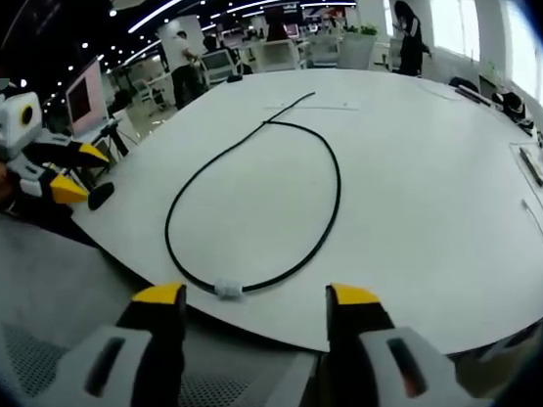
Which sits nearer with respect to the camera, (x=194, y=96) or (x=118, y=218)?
(x=118, y=218)

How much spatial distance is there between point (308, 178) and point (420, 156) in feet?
0.81

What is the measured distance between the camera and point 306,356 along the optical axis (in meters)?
0.17

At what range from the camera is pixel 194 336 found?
7.65 inches

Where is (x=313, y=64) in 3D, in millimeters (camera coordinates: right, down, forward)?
(596, -1858, 2274)

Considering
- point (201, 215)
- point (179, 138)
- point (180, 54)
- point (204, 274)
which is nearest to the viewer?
point (204, 274)

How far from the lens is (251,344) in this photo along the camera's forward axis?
18.3 cm

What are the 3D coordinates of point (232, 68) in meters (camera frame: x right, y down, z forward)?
(-0.543, -1.955, 2.503)

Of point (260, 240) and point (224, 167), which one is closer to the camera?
point (260, 240)

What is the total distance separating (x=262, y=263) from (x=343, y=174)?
0.20 m

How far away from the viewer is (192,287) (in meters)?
0.24

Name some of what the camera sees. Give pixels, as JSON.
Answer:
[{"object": "cable", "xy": [339, 184]}]

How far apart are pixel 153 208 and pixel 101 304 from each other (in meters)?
0.22

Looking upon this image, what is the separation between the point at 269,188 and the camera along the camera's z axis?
343mm

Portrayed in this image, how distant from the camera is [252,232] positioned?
28.6cm

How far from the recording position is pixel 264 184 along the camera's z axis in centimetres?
35.1

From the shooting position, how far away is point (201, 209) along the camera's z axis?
1.103 feet

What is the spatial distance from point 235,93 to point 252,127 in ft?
1.39
